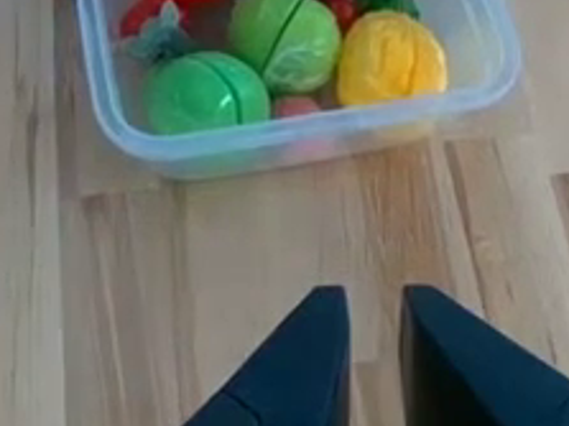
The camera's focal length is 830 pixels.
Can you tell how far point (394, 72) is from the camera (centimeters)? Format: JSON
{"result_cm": 36.8}
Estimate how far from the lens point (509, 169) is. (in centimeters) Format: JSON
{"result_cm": 40.4}
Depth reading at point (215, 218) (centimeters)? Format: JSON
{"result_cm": 38.2}
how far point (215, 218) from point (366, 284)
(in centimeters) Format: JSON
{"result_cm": 7.5}
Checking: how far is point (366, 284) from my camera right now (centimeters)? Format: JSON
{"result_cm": 37.5}
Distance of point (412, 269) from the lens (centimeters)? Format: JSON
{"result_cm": 37.9}
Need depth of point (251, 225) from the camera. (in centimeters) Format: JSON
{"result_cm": 38.3}
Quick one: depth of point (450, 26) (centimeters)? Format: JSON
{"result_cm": 39.6}
